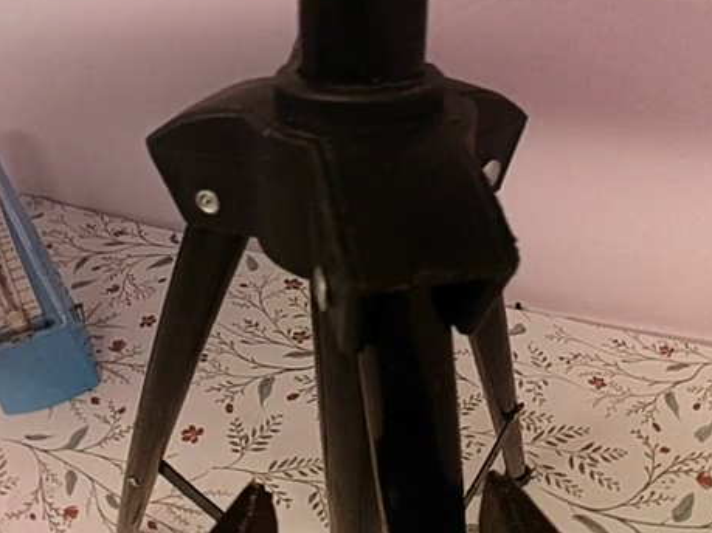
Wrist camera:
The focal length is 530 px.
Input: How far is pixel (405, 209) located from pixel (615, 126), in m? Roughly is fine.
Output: 0.40 m
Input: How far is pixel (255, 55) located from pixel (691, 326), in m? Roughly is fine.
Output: 0.50 m
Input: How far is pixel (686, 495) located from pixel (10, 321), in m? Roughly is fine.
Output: 0.52 m
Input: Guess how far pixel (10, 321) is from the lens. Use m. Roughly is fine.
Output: 0.35 m
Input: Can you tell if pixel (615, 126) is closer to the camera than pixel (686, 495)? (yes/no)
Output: no
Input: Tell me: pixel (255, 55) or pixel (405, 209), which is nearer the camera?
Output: pixel (405, 209)
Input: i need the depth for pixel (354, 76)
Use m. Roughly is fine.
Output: 0.08 m
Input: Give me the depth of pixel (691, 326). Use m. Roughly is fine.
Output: 0.46 m
